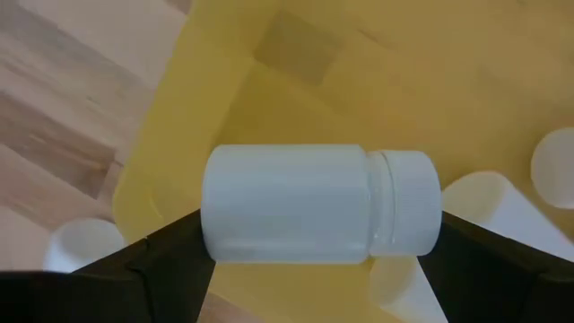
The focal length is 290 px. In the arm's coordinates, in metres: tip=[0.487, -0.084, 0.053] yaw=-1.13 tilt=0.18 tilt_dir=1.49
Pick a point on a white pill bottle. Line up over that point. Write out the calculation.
White pill bottle: pixel (319, 205)
Spot straight below the gripper: (316, 212)
Gap right in the picture ≈ 0.002 m
Gap up in the picture ≈ 0.013 m
Picture right, in the arm's axes = (cos(yaw), sin(yaw)) = (cos(-1.13), sin(-1.13)) = (0.427, -0.904)
Picture up, in the arm's axes = (-sin(yaw), cos(yaw)) = (0.904, 0.427)
Move = gap right · picture right + gap up · picture up = 0.002 · (0.427, -0.904) + 0.013 · (0.904, 0.427) = (0.013, 0.004) m
Goal = tip + move = (0.487, -0.084) + (0.013, 0.004) = (0.500, -0.080) m
Distance to move = √(0.013² + 0.004²) = 0.014 m
Lined up already (within 0.02 m)? 0.014 < 0.02, so yes
